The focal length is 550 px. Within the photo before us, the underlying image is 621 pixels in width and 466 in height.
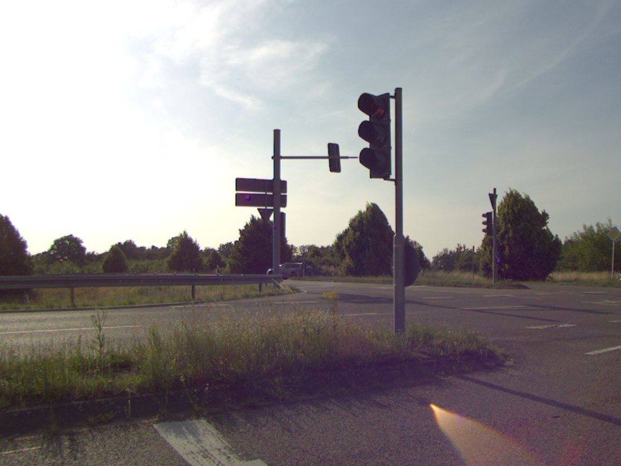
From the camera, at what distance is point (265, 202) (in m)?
26.2

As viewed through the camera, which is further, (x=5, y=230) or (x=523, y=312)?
(x=5, y=230)

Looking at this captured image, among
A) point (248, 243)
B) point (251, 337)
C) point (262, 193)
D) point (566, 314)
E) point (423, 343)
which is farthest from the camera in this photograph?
point (248, 243)

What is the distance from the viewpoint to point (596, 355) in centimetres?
796

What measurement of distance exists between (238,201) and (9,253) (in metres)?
38.0

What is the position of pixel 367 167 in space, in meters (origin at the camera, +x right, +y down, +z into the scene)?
(0.80, -0.88, 7.78)

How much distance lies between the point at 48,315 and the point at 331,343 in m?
7.38

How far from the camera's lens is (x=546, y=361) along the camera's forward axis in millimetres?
7448

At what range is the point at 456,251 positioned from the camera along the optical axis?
236ft

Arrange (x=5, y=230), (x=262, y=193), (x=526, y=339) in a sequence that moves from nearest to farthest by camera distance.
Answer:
(x=526, y=339), (x=262, y=193), (x=5, y=230)

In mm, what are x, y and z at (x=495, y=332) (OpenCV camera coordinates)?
(3381, 1758, 10011)

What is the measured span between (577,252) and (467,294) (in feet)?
166

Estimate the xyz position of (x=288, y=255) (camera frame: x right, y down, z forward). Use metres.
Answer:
(-2.64, 2.68, 66.73)

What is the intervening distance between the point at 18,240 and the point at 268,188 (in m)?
39.7

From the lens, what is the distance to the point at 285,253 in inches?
2602

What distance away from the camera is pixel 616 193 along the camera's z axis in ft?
101

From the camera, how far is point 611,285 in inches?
974

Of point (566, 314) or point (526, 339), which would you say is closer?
point (526, 339)

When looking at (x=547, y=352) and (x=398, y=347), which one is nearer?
(x=398, y=347)

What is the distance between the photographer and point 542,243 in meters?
45.7

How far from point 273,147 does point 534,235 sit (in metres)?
28.1

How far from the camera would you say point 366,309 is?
1382 centimetres

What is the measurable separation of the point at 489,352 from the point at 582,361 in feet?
3.96
